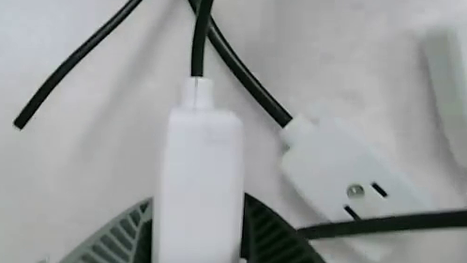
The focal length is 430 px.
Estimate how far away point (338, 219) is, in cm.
12.2
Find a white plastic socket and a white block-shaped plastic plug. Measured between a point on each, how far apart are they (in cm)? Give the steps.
White plastic socket: at (345, 180), depth ≈ 12.2 cm
White block-shaped plastic plug: at (198, 208), depth ≈ 10.2 cm
Difference across the image ≈ 4.2 cm
Depth difference = 12.2 - 10.2 = 2.0 cm
Total distance = √(difference across the image² + depth difference²) = √(4.2² + 2.0²) = 4.7 cm
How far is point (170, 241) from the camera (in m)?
0.102
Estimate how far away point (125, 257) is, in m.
0.096
